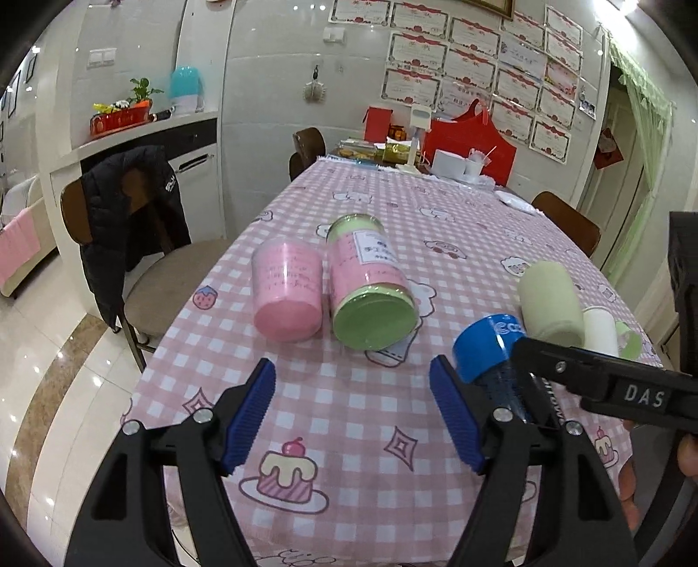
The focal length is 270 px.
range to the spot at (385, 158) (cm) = 86.5
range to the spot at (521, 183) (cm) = 120.1
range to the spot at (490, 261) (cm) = 39.9
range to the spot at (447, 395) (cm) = 9.4
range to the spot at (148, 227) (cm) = 74.8
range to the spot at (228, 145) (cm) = 122.5
